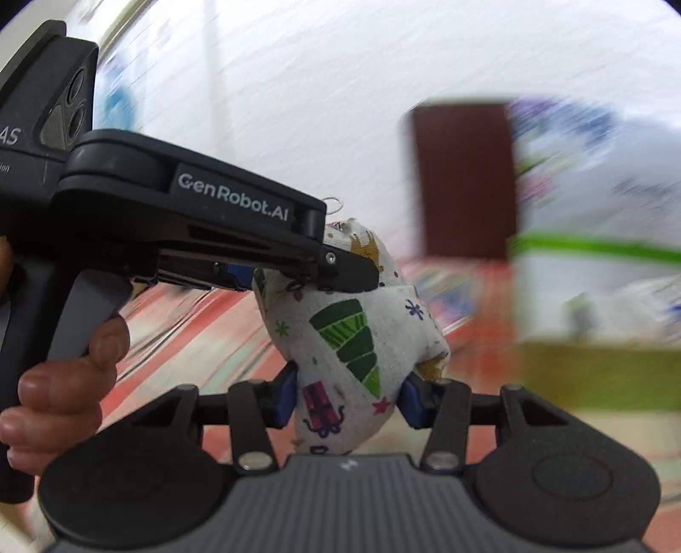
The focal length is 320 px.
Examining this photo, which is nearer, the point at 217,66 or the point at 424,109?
the point at 424,109

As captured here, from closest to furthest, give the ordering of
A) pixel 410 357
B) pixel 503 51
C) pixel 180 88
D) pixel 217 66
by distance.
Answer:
1. pixel 410 357
2. pixel 503 51
3. pixel 217 66
4. pixel 180 88

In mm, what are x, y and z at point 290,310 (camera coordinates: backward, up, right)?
(-129, -7, -24)

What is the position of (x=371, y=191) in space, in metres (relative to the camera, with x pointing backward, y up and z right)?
(-0.512, 0.170, 0.038)

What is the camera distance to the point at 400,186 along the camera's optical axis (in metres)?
0.490

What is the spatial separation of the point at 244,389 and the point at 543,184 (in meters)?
0.458

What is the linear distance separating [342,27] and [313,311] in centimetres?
52.5

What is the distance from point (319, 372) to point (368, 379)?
1.9 cm

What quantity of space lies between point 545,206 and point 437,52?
0.928 ft

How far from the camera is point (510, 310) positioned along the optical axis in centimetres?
31.1

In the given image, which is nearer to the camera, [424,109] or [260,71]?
[424,109]

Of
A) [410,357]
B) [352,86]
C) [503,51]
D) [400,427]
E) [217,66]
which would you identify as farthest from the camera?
[217,66]

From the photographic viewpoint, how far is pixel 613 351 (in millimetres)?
153

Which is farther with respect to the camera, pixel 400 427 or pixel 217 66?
pixel 217 66

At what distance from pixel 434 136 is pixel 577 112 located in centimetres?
22.8

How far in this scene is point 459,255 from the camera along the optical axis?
47.6cm

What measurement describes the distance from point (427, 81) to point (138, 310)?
595mm

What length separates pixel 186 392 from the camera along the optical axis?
8.1cm

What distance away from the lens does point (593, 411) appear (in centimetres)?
16.9

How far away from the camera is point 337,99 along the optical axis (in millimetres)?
460

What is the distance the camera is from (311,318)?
12.5cm

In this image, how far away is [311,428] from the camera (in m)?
0.117

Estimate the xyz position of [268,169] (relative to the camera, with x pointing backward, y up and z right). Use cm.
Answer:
(-57.0, 23.9, -15.8)
